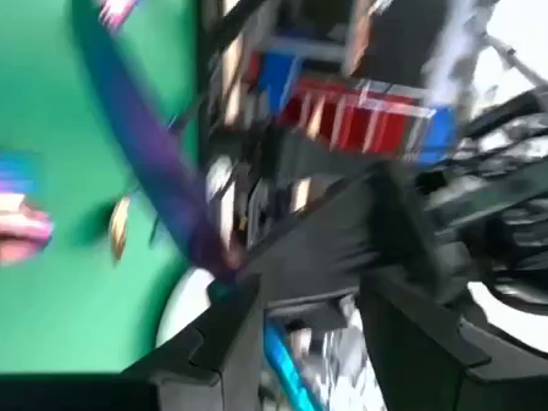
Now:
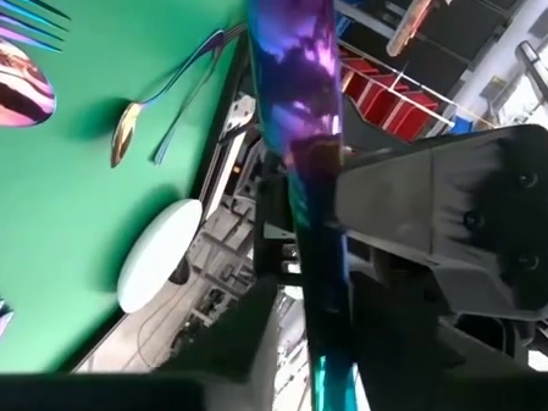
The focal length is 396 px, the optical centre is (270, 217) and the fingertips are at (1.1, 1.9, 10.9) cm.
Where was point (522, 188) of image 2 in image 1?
[401, 204]
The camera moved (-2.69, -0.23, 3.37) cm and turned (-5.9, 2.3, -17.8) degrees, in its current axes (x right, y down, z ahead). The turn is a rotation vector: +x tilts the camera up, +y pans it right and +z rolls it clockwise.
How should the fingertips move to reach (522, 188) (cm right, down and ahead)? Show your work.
In image 1: (401, 204)
Lens distortion: small
Without the rotation = (401, 204) rotated by (5.9, -2.3, 17.8) degrees = (388, 202)
Parallax in x = 388 - 522 = -134 px
Pixels from centre = 388 - 270 = 118 px
Depth = (focal length · move right - pixels from centre · move ahead) / parallax = (396 · (-2.69) - 118 · 3.37) / (-134) = (-1065.24 - 397.66) / (-134) = -1462.9 / (-134) = 10.9 cm
Right of the camera = (x - centre x) · depth / focal length = (522 - 270) · 10.9 / 396 = 6.9 cm
Down from the camera = (y - centre y) · depth / focal length = (188 - 217) · 10.9 / 396 = -0.8 cm
Offset = (right, down, depth) - fingertips = (6.9, -0.8, 10.9) - (1.1, 1.9, 10.9) = (5.8, -2.7, 0.0) cm
If I closed now, would that point be between the fingertips? no
